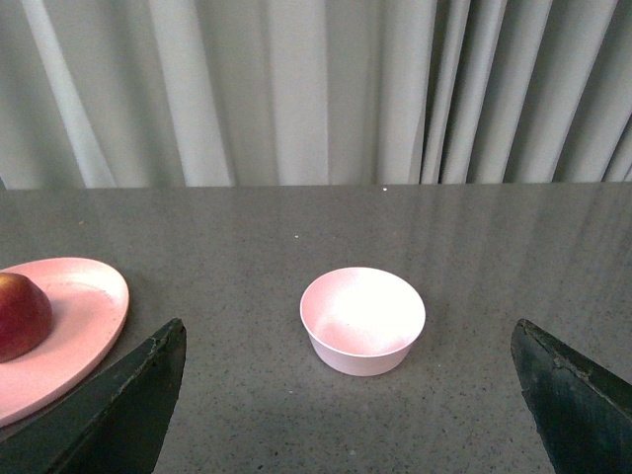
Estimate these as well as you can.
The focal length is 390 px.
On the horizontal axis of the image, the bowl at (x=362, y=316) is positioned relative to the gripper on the right.
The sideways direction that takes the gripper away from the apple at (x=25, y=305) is right.
